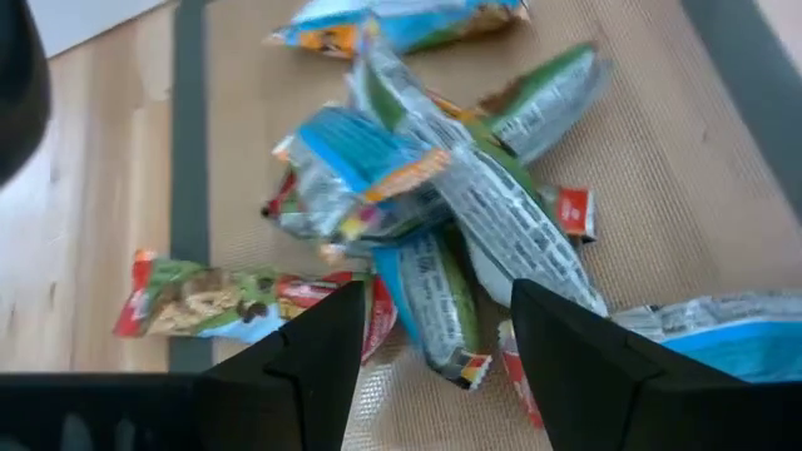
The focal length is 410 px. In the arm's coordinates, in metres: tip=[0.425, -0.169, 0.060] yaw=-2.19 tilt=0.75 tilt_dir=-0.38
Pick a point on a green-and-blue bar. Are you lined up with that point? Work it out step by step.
Green-and-blue bar: at (431, 301)
Where the gripper would land if lowered vertically: (454, 318)
Offset right in the image ≈ -0.008 m
Offset up in the image ≈ 0.006 m
Image right, in the arm's axes = (cos(yaw), sin(yaw)) = (cos(-2.19), sin(-2.19)) = (-0.580, -0.814)
Image up, in the arm's axes = (-sin(yaw), cos(yaw)) = (0.814, -0.580)
Move = offset right × image right + offset up × image up = -0.008 × (-0.580, -0.814) + 0.006 × (0.814, -0.580) = (0.010, 0.003) m
New position = tip + move = (0.425, -0.169) + (0.010, 0.003) = (0.435, -0.166) m
Length of the move = √(0.010² + 0.003²) = 0.010 m
Lined up (within 0.02 m)? 0.010 < 0.02, so yes
